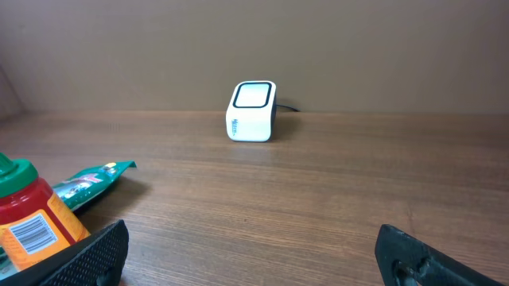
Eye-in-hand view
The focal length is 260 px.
If someone wants to set a spoon beside the jar lid on the side opposite the gripper, which side, right or left, in the camera's view should they use?
(A) right
(B) left
B
Would taping a card over the right half of the image leave the green packet @ (87, 183) mostly uncovered?
(A) no
(B) yes
B
Swinging the camera right or left would put the barcode farther from the centre of view. Which is it?
(A) left
(B) right
B
Zoomed in at the bottom of this image and scrolling up, which of the jar lid or the barcode comes into view first?
(A) the barcode
(B) the jar lid
A
Printing this photo line by line beginning at the top, would the barcode start printing later than the jar lid?
(A) yes
(B) no
A
For a time-of-flight sensor at the lens, would the jar lid or the green packet @ (87, 183) return its echo earlier? Pick the jar lid or the green packet @ (87, 183).
(A) the jar lid
(B) the green packet
A
